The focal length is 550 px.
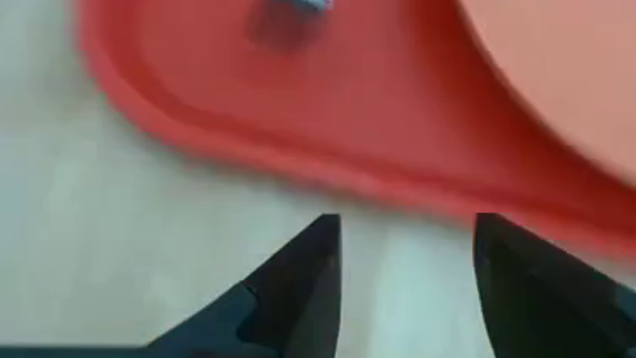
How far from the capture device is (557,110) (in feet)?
0.806

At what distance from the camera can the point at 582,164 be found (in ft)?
0.831

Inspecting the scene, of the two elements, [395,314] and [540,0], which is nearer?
[395,314]

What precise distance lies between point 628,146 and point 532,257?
21.1 centimetres

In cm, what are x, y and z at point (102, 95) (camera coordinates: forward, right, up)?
(22.9, -8.9, 3.5)

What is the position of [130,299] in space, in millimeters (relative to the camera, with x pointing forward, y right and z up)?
(214, -70, -45)

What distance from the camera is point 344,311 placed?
22.4cm

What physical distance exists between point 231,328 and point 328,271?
2.4 cm

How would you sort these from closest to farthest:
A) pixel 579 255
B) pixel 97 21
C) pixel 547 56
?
1. pixel 97 21
2. pixel 579 255
3. pixel 547 56

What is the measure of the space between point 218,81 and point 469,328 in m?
0.150

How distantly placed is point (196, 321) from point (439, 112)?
20.1cm

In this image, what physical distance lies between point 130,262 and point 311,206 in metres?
0.074

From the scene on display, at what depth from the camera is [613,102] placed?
0.262 m

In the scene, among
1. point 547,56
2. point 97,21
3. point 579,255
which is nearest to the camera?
point 97,21

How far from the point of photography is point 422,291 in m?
0.230

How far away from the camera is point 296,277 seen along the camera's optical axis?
0.252ft

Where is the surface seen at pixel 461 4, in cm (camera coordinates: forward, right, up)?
(22.5, 6.2, 7.5)

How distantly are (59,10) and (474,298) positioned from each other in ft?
0.706

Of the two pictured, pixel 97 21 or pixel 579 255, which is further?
pixel 579 255

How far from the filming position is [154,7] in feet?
0.787

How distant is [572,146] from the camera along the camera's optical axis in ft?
0.743

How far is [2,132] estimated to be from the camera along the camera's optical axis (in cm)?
22.0

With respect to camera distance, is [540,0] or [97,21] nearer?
[97,21]
